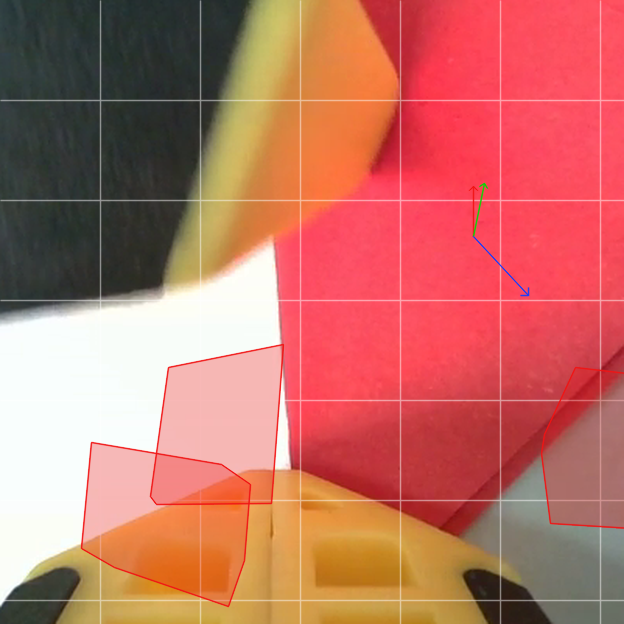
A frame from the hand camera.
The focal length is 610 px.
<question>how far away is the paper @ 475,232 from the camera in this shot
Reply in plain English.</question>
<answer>Looking through the camera, the paper @ 475,232 is about 7.8 centimeters away.</answer>
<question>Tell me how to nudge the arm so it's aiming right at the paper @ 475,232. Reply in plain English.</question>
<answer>Lining the jaws up with the paper @ 475,232 requires a translation of 2.5 centimeters right and 4.3 centimeters up.</answer>
